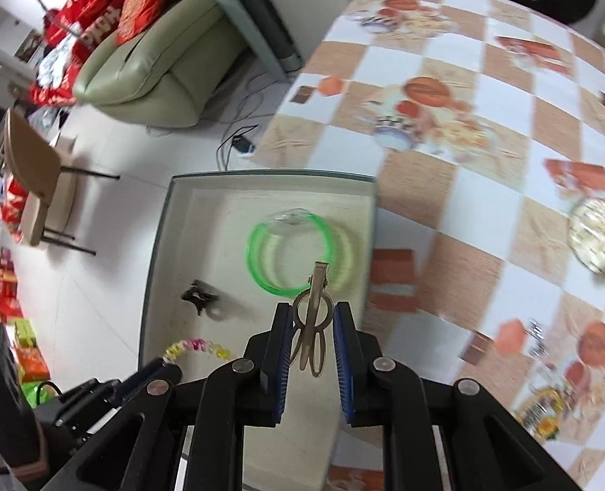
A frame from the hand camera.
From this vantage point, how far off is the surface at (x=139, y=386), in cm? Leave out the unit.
16.5

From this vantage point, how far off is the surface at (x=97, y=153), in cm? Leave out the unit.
149.5

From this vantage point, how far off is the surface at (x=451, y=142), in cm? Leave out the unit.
22.0

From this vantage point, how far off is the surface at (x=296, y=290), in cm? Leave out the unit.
23.3

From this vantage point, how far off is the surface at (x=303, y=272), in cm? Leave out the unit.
24.0

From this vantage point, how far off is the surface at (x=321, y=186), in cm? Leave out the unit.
24.0

